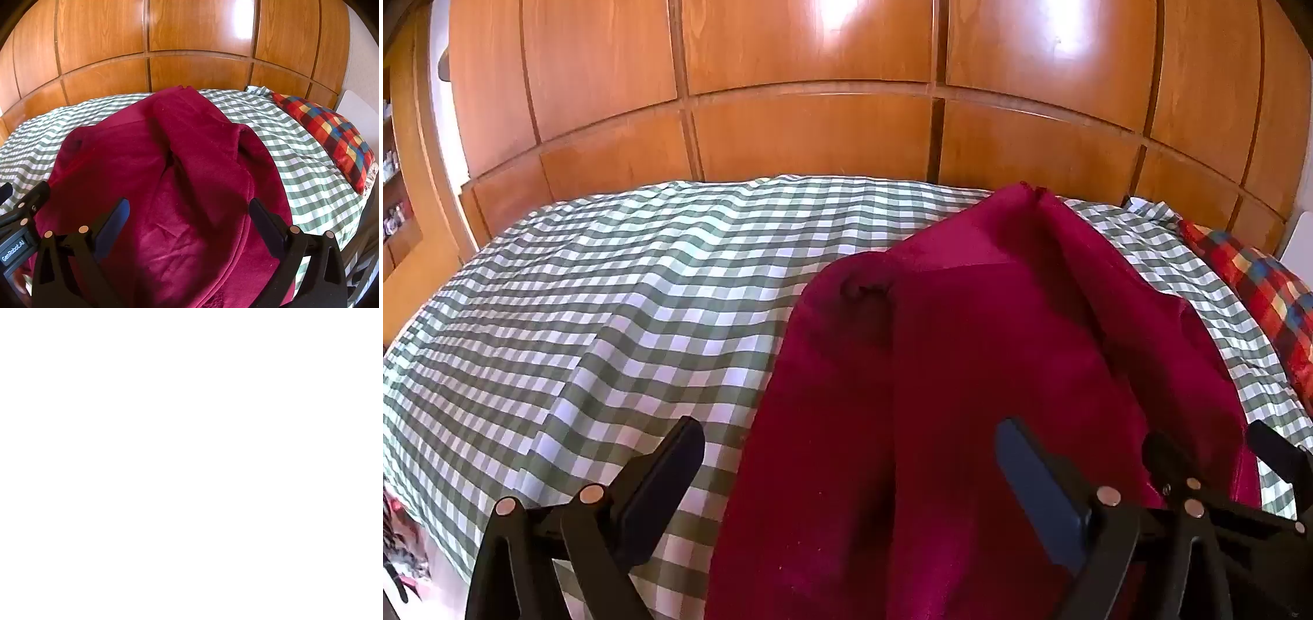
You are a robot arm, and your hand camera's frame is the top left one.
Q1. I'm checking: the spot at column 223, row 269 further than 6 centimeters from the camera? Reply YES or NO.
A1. YES

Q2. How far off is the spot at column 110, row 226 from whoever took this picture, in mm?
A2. Approx. 77 millimeters

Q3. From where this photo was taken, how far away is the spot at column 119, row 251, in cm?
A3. Approx. 10.7 centimeters

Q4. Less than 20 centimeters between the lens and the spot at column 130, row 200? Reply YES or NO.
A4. YES

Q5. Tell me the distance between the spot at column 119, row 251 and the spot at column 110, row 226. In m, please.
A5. Approx. 0.056 meters

